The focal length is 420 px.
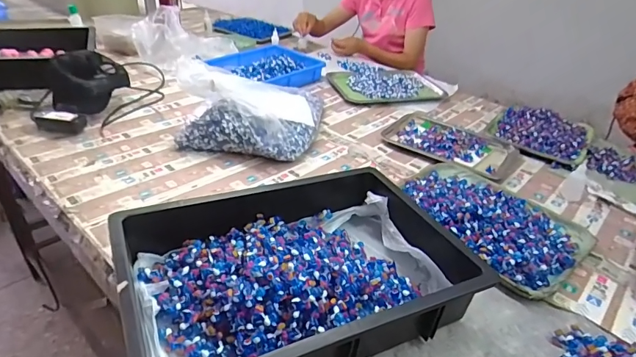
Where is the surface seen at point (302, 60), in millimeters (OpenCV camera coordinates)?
(-55, -430, 1519)

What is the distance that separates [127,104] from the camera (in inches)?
45.18

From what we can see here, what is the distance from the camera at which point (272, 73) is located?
4.459 ft

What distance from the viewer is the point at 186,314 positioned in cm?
53.1

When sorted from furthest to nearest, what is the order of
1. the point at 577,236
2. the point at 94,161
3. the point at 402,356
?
1. the point at 94,161
2. the point at 577,236
3. the point at 402,356

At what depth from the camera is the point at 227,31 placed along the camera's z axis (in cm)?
187.8

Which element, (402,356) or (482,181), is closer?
(402,356)

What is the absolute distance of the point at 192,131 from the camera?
94.7 centimetres

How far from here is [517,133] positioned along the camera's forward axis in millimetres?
1160

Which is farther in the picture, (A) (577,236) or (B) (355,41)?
(B) (355,41)

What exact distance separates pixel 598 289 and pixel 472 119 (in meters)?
0.72

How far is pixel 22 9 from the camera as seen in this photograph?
231.3cm

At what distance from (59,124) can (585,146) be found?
4.307 ft

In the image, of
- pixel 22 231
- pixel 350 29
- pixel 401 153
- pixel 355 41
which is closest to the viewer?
pixel 401 153

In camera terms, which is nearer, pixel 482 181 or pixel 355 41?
pixel 482 181

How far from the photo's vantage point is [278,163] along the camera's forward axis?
0.95m

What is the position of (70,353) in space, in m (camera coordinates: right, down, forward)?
(-0.805, 0.568, 1.348)

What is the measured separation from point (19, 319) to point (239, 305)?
1.37 meters

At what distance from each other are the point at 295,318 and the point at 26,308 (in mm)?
1429

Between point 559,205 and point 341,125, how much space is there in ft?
1.88

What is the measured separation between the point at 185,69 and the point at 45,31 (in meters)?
0.79

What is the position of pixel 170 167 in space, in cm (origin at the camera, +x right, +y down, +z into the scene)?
(-31.7, -2.3, 89.2)

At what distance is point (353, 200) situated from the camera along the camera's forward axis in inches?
30.09
